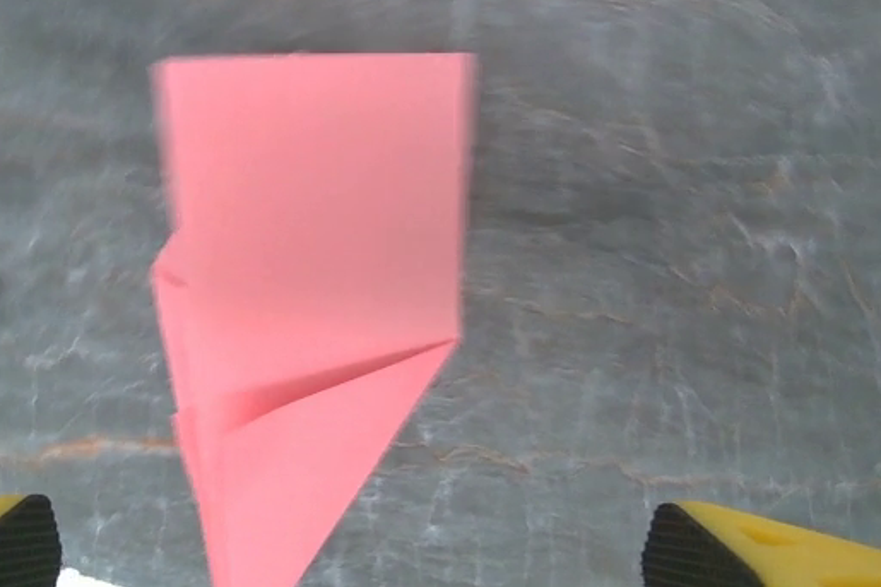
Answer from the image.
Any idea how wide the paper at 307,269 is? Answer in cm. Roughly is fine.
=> Probably around 9 centimeters.
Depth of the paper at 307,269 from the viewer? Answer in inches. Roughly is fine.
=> Estimated at 9 inches.
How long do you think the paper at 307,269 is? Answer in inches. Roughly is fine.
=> Roughly 7 inches.
